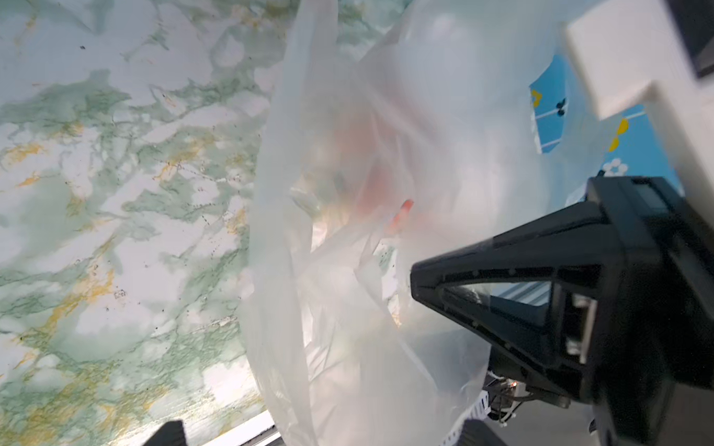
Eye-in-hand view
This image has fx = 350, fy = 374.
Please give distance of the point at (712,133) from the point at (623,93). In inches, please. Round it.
Close to 1 in.
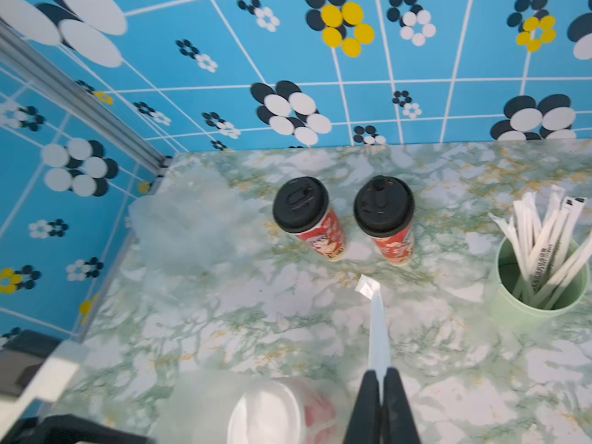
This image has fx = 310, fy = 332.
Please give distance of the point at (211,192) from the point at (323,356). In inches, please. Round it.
Close to 18 in.
